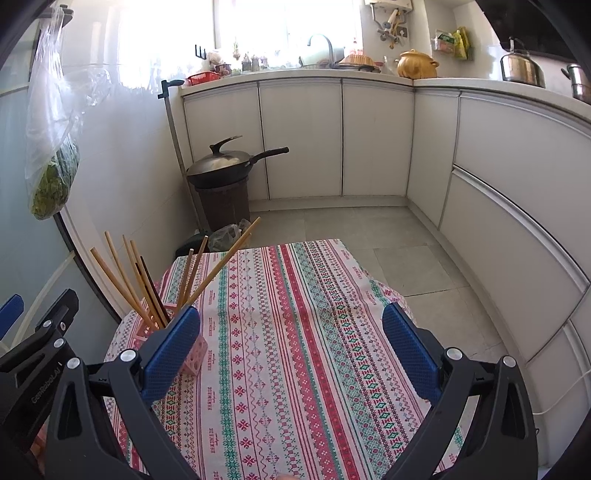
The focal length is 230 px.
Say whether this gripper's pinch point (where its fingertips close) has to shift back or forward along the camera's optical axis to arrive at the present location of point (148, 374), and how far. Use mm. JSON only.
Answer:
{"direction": "back", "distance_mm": 70}

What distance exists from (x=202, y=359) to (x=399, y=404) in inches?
12.57

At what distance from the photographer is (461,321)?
1.967ft

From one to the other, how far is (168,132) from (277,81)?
55.8 cm

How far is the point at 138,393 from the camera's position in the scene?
0.047 metres

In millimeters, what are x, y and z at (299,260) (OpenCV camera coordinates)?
(17, 38, 521)

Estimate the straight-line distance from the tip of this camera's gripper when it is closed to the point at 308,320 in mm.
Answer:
279

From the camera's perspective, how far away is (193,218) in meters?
1.128

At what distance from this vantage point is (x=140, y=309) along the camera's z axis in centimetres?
26.4

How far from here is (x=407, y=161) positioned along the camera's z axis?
1099mm

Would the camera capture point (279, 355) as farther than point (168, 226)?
No

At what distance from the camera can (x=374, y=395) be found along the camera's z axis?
0.857 ft

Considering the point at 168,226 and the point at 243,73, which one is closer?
the point at 168,226

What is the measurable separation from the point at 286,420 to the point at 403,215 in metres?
1.247

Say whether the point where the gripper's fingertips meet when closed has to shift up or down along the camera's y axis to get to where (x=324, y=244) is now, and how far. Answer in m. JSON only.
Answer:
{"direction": "up", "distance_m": 0.036}

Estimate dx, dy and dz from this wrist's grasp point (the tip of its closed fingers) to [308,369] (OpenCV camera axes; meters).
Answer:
(0.025, 0.156, 0.182)

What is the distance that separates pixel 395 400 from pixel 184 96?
1365 millimetres

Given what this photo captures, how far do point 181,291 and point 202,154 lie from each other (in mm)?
1025

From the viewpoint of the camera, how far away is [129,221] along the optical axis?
619 millimetres

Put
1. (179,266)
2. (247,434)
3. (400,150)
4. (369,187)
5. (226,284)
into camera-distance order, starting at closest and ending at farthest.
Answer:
(247,434) < (226,284) < (179,266) < (400,150) < (369,187)

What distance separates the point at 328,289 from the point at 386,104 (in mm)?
1022

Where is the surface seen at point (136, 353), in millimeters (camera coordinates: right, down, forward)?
(-58, 41, 64)

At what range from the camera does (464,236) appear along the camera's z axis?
28.24 inches

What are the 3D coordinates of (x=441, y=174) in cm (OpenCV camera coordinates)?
(67.0, -31.0, 82.4)

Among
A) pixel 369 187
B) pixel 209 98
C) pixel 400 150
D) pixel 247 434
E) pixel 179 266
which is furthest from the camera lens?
pixel 369 187

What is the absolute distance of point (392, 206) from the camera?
4.201 ft

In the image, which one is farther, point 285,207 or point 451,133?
point 285,207
